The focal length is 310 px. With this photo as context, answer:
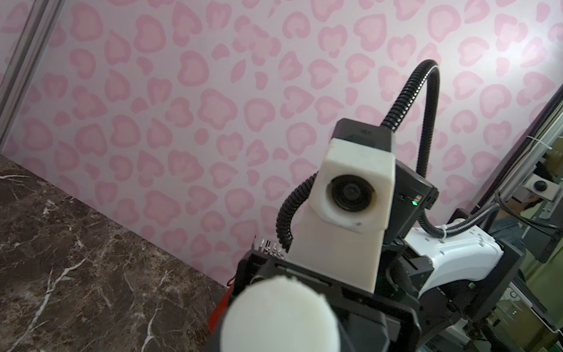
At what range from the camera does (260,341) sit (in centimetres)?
6.3

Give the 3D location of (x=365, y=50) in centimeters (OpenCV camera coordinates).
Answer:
(18.3, -25.7, 66.4)

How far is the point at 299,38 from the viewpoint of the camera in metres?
0.649

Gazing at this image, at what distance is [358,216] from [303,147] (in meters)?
0.579

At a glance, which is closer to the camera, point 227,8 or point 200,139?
point 227,8

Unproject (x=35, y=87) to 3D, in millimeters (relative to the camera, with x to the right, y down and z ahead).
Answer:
(-531, -180, 649)

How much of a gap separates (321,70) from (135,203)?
1.712ft

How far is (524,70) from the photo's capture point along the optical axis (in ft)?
2.230

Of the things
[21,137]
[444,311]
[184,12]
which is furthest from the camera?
[21,137]

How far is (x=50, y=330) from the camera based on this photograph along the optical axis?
44.6cm

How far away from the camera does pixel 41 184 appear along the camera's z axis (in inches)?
24.97

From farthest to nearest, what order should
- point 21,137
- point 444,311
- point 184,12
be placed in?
point 21,137, point 184,12, point 444,311

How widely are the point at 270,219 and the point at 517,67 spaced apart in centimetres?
64.4

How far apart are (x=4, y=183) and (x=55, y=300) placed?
0.865 ft

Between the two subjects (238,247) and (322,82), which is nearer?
(322,82)

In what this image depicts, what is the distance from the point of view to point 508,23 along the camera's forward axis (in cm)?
65.2

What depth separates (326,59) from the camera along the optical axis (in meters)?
0.665

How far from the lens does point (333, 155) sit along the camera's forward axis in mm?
144

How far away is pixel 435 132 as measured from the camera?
0.723 m

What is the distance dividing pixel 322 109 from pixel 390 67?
171 mm

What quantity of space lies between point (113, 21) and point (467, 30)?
0.750 meters

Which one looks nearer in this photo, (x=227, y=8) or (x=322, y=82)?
(x=227, y=8)

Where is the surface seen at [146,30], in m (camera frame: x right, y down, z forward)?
(-0.284, -0.285, 0.626)
